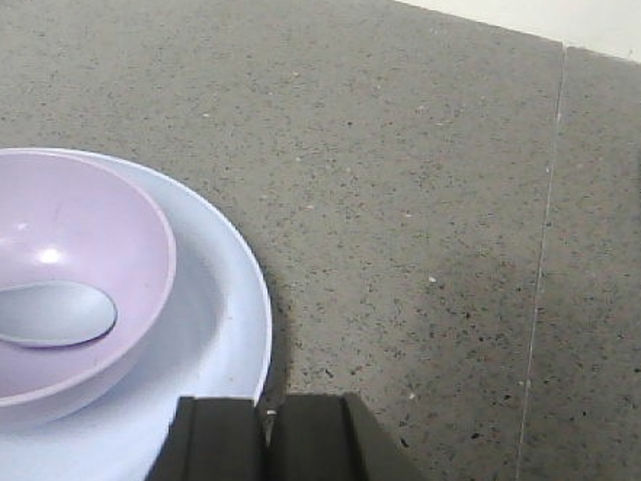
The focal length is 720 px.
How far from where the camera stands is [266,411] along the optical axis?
322 mm

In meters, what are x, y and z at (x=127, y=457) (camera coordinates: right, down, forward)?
(-0.079, 0.089, 0.289)

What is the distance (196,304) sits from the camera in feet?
1.120

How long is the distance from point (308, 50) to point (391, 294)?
23.7 cm

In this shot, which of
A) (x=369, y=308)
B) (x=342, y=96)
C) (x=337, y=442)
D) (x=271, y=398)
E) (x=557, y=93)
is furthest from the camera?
(x=557, y=93)

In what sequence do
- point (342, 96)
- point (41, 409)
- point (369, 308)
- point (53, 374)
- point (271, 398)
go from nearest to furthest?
point (41, 409) < point (53, 374) < point (271, 398) < point (369, 308) < point (342, 96)

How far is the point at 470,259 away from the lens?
41.0 cm

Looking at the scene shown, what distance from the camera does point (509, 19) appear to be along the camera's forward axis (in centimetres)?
59.9

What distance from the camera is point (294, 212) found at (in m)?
0.414

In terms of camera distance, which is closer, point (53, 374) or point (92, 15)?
point (53, 374)

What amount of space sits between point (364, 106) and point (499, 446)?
255mm

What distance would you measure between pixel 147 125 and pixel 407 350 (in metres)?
0.219

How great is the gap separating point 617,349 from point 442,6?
1.108 feet

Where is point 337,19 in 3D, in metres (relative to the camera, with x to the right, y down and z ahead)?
(0.014, -0.175, 0.578)

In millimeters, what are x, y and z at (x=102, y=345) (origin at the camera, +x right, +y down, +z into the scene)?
(-98, 47, 318)

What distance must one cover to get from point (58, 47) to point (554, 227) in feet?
1.148

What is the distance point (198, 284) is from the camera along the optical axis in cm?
34.7

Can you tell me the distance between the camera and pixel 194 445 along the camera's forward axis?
9.3 cm

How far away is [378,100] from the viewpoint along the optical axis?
50.6 centimetres

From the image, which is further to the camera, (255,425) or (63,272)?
(63,272)

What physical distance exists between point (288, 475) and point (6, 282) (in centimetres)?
28.1

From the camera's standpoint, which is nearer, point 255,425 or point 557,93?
point 255,425

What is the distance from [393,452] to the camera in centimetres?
9.5
